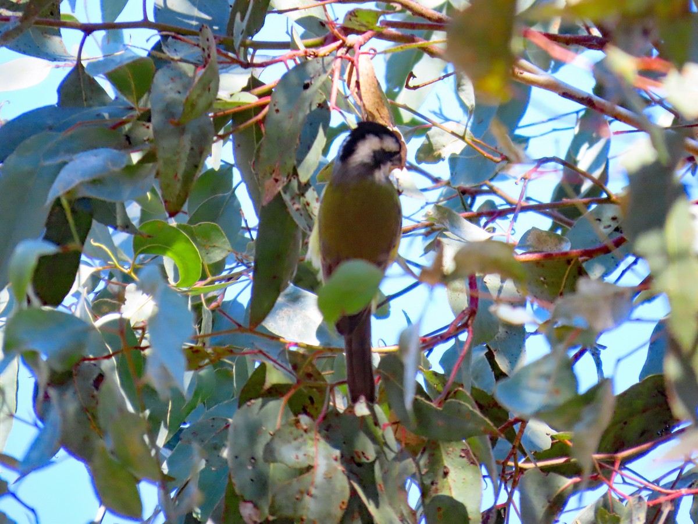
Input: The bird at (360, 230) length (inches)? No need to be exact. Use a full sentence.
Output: Lengthwise, the bird at (360, 230) comes in at around 7 in.
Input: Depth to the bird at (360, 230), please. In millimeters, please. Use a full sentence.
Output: Seen from the camera, the bird at (360, 230) lies at a depth of 703 mm.
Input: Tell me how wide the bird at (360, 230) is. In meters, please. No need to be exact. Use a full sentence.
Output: Width-wise, the bird at (360, 230) comes in at 0.05 m.
